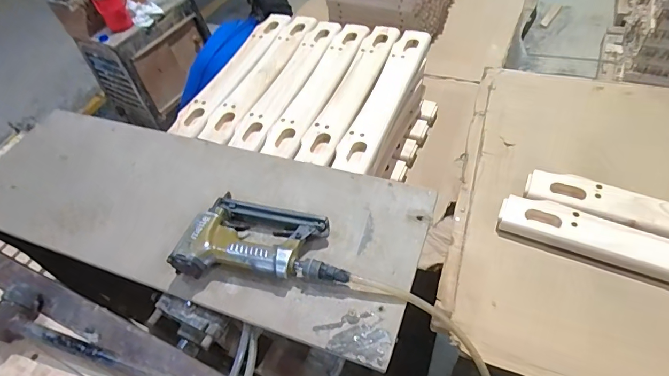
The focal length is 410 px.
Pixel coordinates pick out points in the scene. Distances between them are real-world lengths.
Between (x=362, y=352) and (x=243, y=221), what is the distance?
266 millimetres

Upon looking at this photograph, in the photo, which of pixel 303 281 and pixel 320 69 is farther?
pixel 320 69

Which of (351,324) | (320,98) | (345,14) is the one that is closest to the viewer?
(351,324)

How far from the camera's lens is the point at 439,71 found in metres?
1.301

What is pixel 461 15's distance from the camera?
1.324 meters

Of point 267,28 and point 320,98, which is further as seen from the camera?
point 267,28

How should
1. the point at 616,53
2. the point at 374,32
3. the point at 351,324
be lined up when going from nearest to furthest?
the point at 351,324
the point at 374,32
the point at 616,53

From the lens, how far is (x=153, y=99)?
1841 millimetres

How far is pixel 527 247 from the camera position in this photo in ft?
2.280

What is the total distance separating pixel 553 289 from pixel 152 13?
174.4 cm

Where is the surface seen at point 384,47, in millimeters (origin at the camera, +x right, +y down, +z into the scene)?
(119, -332, 980)

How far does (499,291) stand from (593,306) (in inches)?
5.19

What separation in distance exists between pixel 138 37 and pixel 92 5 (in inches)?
7.20

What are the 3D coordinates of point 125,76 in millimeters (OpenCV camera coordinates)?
(-863, -463, 1716)

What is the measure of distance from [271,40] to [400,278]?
72.9cm

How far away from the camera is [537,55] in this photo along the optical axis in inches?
92.49

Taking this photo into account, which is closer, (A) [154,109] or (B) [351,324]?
(B) [351,324]

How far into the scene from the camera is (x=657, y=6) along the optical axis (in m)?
1.680

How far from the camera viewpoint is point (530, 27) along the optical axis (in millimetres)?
2520

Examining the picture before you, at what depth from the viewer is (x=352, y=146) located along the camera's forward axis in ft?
2.603

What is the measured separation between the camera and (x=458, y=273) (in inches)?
26.98

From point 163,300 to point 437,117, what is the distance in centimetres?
77.0

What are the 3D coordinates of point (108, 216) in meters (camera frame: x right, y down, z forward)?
(-0.383, 0.049, 0.704)
